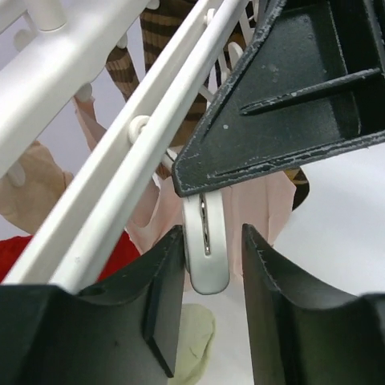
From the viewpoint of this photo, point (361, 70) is 10.8cm away.
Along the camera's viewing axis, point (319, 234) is 48.6cm out.
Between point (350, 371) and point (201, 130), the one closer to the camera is point (350, 371).
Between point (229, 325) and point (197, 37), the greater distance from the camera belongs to point (229, 325).
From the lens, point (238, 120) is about 11.3cm away.
